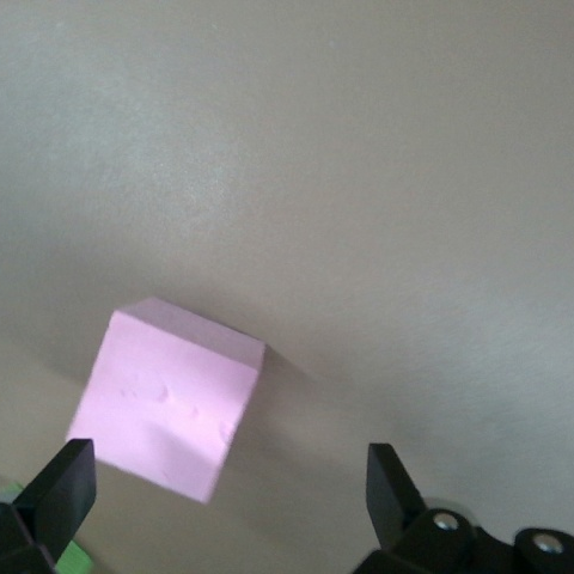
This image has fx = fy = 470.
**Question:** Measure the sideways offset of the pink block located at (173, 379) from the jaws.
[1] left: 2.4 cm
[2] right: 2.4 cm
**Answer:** [1] left: 2.4 cm

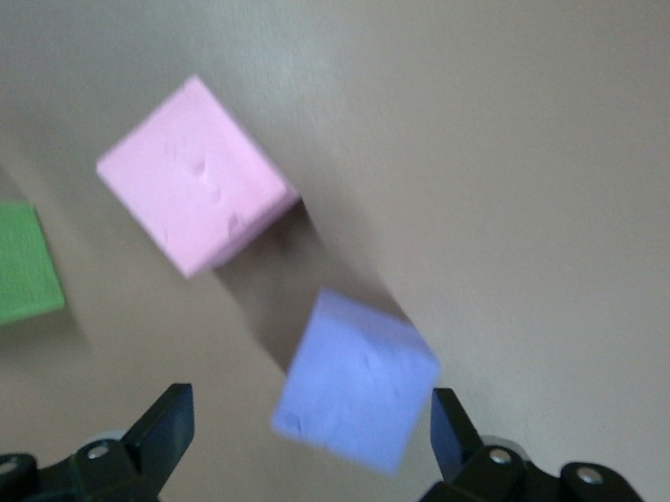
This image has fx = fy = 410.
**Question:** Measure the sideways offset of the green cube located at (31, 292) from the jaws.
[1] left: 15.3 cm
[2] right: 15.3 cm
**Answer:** [1] left: 15.3 cm

